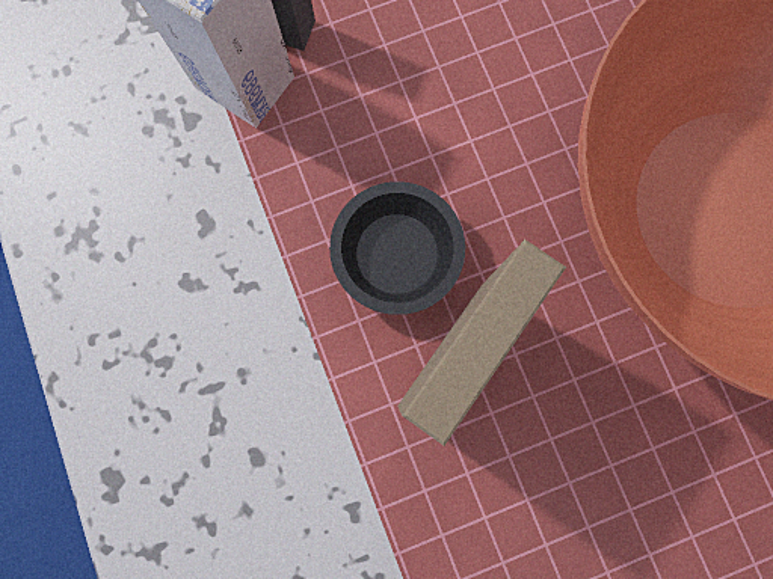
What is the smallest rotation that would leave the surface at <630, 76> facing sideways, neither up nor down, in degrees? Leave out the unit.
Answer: 35
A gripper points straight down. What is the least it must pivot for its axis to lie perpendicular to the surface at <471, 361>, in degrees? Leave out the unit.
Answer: 0
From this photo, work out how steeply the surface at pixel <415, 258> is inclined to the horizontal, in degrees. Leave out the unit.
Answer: 0
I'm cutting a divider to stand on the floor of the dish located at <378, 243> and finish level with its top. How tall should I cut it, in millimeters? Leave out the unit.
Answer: 13
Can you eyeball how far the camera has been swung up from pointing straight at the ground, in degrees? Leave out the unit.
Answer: 8
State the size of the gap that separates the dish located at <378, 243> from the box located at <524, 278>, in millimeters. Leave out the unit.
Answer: 9
